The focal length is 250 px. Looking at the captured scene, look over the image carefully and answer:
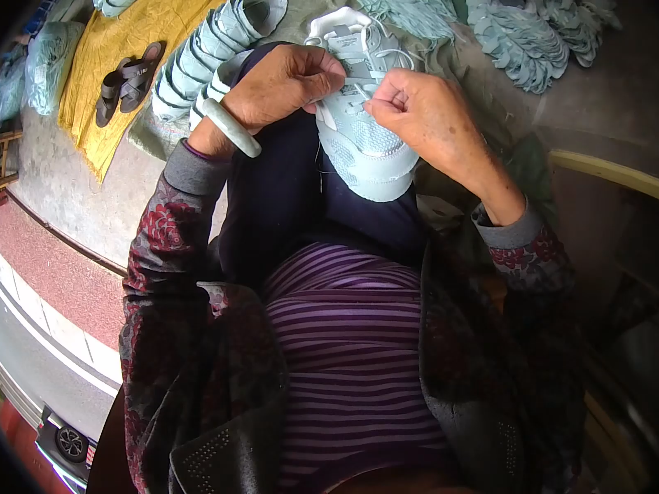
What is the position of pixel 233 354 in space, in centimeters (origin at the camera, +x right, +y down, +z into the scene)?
(-8.4, 9.2, 19.2)

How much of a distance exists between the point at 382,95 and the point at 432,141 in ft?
0.244

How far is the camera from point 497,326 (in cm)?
21.6

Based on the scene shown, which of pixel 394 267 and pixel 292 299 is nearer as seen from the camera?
pixel 292 299

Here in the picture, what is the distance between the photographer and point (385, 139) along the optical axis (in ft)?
0.805

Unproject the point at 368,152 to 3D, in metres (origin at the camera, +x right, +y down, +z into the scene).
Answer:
(0.041, -0.099, 0.253)

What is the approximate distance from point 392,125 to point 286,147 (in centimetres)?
13.3

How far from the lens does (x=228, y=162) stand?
0.220m

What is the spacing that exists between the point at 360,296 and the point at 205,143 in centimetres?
20.4

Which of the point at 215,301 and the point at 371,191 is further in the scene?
the point at 215,301

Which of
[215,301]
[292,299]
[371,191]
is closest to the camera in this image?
[292,299]

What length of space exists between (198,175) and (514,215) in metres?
0.285

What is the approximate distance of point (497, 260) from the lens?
251mm

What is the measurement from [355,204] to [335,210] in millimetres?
34

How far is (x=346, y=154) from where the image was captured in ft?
0.920

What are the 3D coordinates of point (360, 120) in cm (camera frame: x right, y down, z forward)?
(3.2, -13.4, 24.5)

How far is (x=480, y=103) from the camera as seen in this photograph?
0.647m

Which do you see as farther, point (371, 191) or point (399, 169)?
point (371, 191)

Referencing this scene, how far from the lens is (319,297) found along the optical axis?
0.256 metres

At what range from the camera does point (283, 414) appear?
14.8 centimetres

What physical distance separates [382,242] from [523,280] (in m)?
0.191

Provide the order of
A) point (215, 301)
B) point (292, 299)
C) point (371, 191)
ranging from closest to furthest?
point (292, 299), point (371, 191), point (215, 301)

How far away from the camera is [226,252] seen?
1.100 ft
